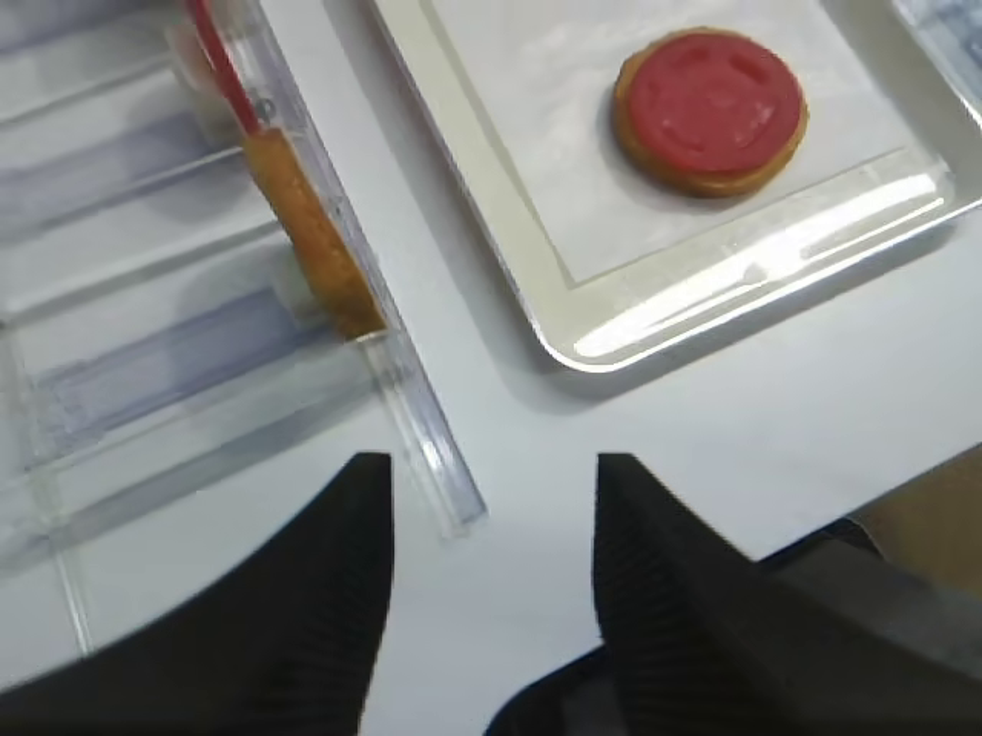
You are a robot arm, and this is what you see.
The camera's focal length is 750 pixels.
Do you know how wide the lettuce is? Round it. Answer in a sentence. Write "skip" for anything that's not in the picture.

skip

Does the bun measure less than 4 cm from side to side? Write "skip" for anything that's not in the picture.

Nope

